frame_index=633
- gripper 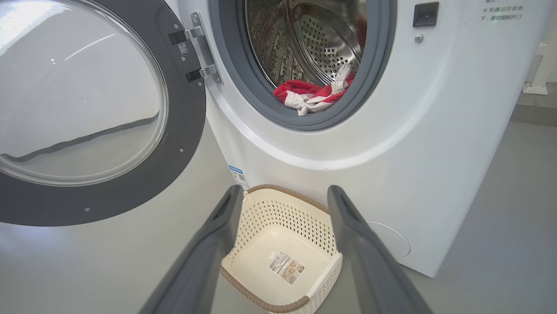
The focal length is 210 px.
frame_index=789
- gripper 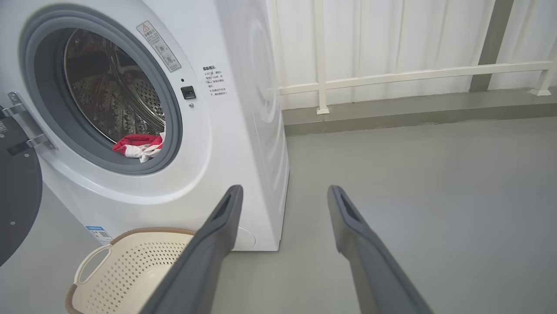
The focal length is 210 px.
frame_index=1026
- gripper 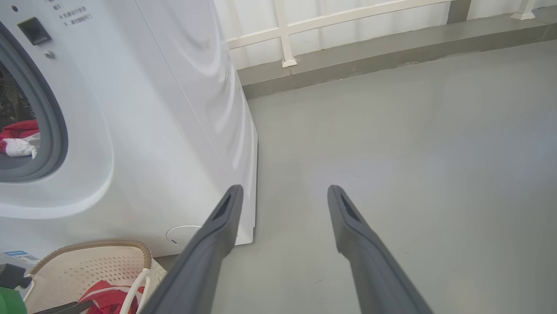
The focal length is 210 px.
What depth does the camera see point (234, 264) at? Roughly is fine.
Approximately 42 cm.
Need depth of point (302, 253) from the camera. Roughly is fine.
It's about 41 cm away.
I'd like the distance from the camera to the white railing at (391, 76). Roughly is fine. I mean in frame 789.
About 98 cm.
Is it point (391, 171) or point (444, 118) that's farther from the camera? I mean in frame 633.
I'd go with point (391, 171).
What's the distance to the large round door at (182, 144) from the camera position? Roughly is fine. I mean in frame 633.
Somewhere near 47 cm.
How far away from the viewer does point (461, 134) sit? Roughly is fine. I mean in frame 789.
That's 88 cm.
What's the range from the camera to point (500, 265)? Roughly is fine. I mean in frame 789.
Depth: 43 cm.
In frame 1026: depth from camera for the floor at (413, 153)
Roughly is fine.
Roughly 53 cm.
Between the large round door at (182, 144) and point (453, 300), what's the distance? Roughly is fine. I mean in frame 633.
Just about 59 cm.
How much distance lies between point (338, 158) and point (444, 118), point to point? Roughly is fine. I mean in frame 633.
My estimate is 17 cm.
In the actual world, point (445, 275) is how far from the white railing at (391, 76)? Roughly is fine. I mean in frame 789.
The distance is about 85 cm.
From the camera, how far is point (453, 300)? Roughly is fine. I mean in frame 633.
It's roughly 35 cm from the lens.
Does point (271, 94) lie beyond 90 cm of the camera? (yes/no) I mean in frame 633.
No
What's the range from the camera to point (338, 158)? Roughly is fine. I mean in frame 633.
Its depth is about 37 cm.
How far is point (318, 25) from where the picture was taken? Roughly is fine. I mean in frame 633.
Point (318, 25) sits about 56 cm away.
